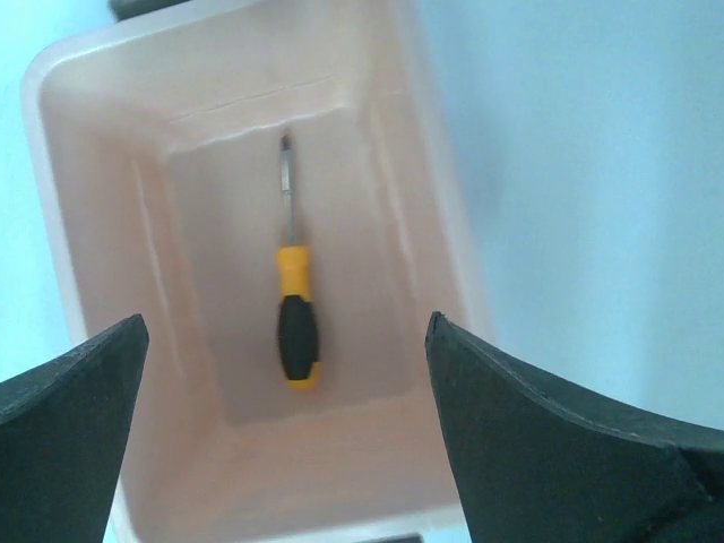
From the fingertips, the distance to the bin near (100, 187) comes to 20.8 cm.
To be in line with the screwdriver near (296, 326), the fingertips should slide 0.6 cm right.
In the gripper's forward direction, the gap from the tips to the screwdriver near (296, 326) measures 11.9 cm.
